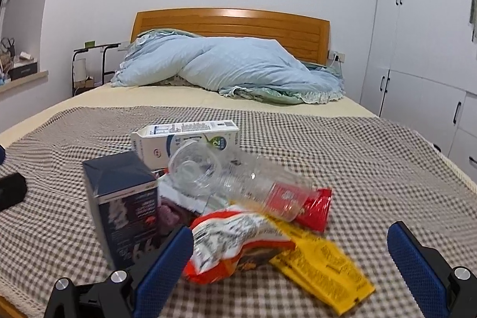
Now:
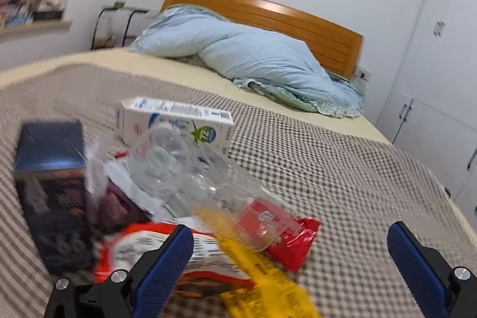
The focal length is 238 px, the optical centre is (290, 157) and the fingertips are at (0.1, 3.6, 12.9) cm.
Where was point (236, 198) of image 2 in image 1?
[260, 187]
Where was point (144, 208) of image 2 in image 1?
[193, 210]
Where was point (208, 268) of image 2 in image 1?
[260, 236]
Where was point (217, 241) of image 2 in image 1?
[261, 215]
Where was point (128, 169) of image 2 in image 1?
[170, 184]
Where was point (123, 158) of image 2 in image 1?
[164, 176]
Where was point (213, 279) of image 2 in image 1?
[264, 246]
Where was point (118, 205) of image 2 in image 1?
[170, 213]
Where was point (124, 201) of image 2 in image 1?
[174, 209]
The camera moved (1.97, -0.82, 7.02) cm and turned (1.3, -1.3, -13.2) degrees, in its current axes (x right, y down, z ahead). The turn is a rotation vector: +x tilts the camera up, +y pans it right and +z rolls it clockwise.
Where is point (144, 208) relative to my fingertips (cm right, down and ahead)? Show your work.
Match in image 1: (193, 210)
Lens distortion: too large to triangulate
Estimated depth ≈ 19.6 cm
Right of the camera ≈ -14.2 cm
Down from the camera ≈ 5.1 cm
Offset = (right, down, depth) - fingertips = (-14.2, 5.1, 19.6) - (0.1, 3.6, 12.9) = (-14.3, 1.5, 6.7) cm
Would closing now pinch that exact spot? no
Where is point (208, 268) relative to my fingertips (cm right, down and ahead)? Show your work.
Match in image 1: (260, 236)
Lens distortion: too large to triangulate
Estimated depth ≈ 16.4 cm
Right of the camera ≈ -6.4 cm
Down from the camera ≈ 8.7 cm
Offset = (right, down, depth) - fingertips = (-6.4, 8.7, 16.4) - (0.1, 3.6, 12.9) = (-6.5, 5.1, 3.5) cm
Would closing now pinch that exact spot? no
